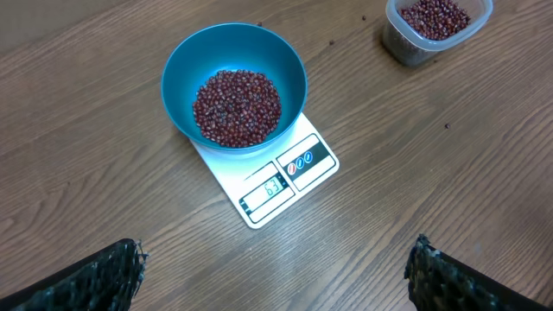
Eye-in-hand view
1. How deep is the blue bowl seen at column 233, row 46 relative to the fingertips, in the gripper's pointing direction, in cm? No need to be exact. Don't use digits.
Thirty-two centimetres
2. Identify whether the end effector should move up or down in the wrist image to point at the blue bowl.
Up
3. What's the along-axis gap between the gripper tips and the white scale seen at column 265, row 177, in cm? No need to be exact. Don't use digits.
Twenty-five centimetres
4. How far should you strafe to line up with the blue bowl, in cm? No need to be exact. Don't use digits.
Six centimetres left
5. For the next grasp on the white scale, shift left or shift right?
Left
